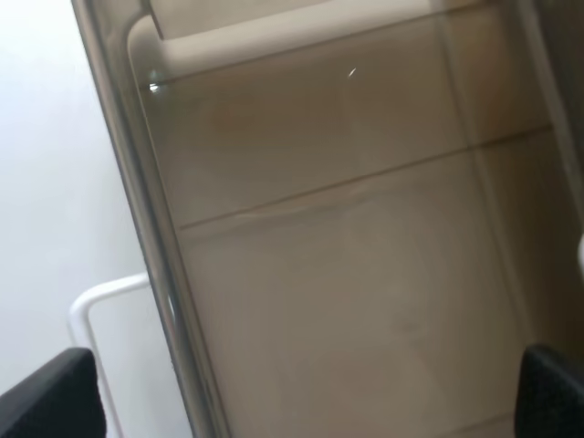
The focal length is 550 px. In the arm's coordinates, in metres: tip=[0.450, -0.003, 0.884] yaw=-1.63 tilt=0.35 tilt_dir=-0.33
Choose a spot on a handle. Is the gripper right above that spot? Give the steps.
Handle: at (86, 309)
Where the gripper would land: (259, 264)
Gap right in the image ≈ -0.078 m
Gap up in the image ≈ -0.020 m
Image right, in the arm's axes = (cos(yaw), sin(yaw)) = (cos(-1.63), sin(-1.63)) = (-0.059, -0.998)
Image up, in the arm's axes = (-sin(yaw), cos(yaw)) = (0.998, -0.059)
Move = gap right × image right + gap up × image up = -0.078 × (-0.059, -0.998) + (-0.020) × (0.998, -0.059) = (-0.015, 0.079) m
Goal = tip + move = (0.450, -0.003) + (-0.015, 0.079) = (0.435, 0.076) m
Length of the move = √((-0.015)² + 0.079²) = 0.080 m
Lined up (within 0.02 m)? 0.080 ≥ 0.02, so no
